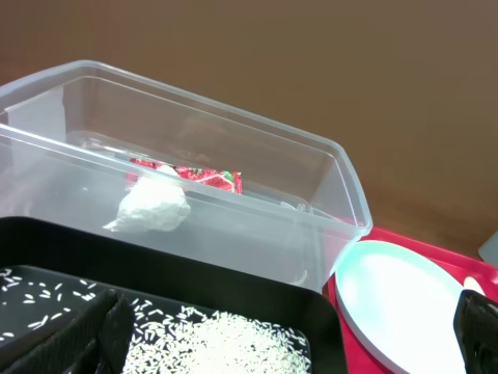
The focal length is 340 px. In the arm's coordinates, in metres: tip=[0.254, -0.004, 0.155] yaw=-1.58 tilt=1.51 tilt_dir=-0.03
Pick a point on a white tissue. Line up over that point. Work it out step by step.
White tissue: pixel (154, 208)
Where the gripper would land: below the image
Gap right in the image: about -0.077 m
Gap up in the image: about 0.146 m
Image right, in the arm's axes = (cos(yaw), sin(yaw)) = (cos(-1.58), sin(-1.58)) = (-0.009, -1.000)
Image up, in the arm's axes = (-sin(yaw), cos(yaw)) = (1.000, -0.009)
Move = gap right * image right + gap up * image up = -0.077 * (-0.009, -1.000) + 0.146 * (1.000, -0.009) = (0.147, 0.076) m
New position = tip + move = (0.254, -0.004) + (0.147, 0.076) = (0.401, 0.072) m
Distance to move = sqrt(0.147^2 + 0.076^2) = 0.165 m
Lined up before moving (within 0.02 m)? 0.165 >= 0.02, so no
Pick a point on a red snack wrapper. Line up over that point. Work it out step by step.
Red snack wrapper: pixel (221, 177)
Where the gripper would land: below the image
Gap right in the image: about -0.044 m
Gap up in the image: about 0.309 m
Image right, in the arm's axes = (cos(yaw), sin(yaw)) = (cos(-1.58), sin(-1.58)) = (-0.009, -1.000)
Image up, in the arm's axes = (-sin(yaw), cos(yaw)) = (1.000, -0.009)
Move = gap right * image right + gap up * image up = -0.044 * (-0.009, -1.000) + 0.309 * (1.000, -0.009) = (0.309, 0.041) m
New position = tip + move = (0.254, -0.004) + (0.309, 0.041) = (0.563, 0.037) m
Distance to move = sqrt(0.309^2 + 0.041^2) = 0.312 m
Lined up before moving (within 0.02 m)? 0.312 >= 0.02, so no
